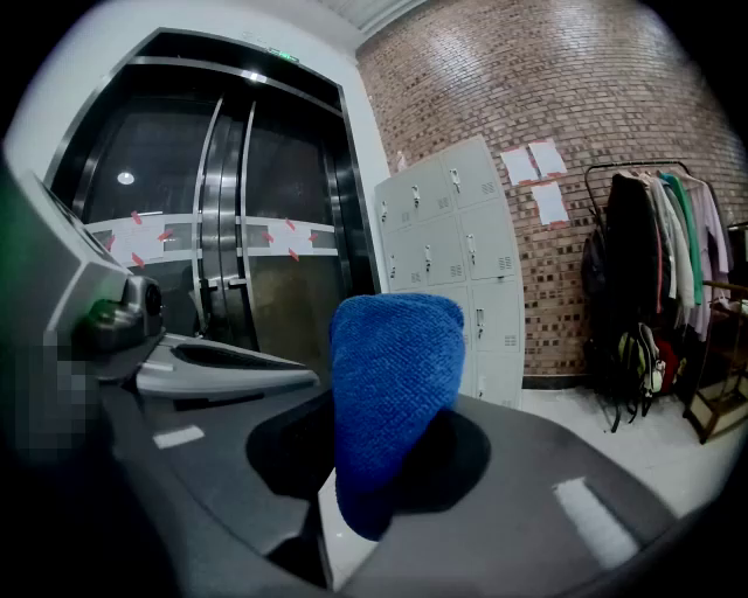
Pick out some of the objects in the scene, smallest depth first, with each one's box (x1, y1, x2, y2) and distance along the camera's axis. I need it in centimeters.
1. gray metal locker: [441, 137, 505, 208]; 86.9 cm
2. gray metal locker: [459, 202, 515, 280]; 88.6 cm
3. gray metal locker: [472, 279, 520, 353]; 90.4 cm
4. gray metal locker: [473, 352, 522, 408]; 92.2 cm
5. gray metal locker: [422, 286, 473, 350]; 105.4 cm
6. gray metal locker: [458, 350, 476, 397]; 106.6 cm
7. white paper sheet: [268, 221, 313, 256]; 106.6 cm
8. gray metal locker: [400, 157, 453, 222]; 107.9 cm
9. gray metal locker: [418, 216, 465, 285]; 108.7 cm
10. gray metal locker: [375, 171, 415, 234]; 127.2 cm
11. gray metal locker: [385, 229, 425, 291]; 128.2 cm

